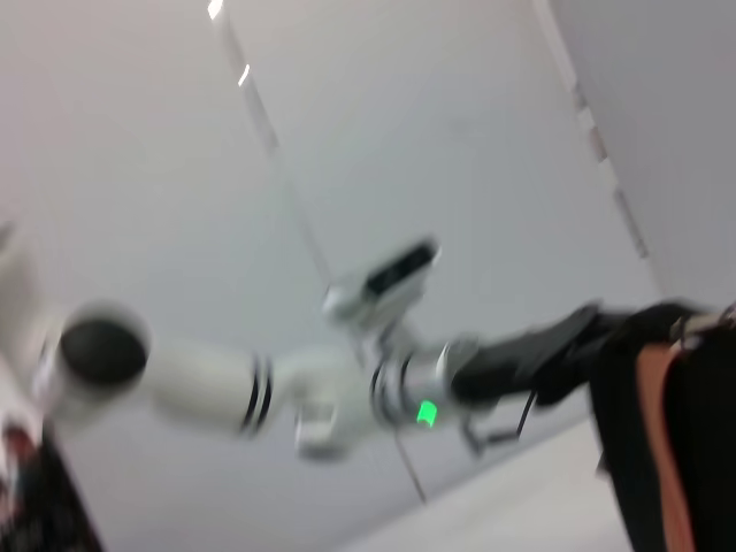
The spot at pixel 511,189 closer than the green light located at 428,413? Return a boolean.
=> false
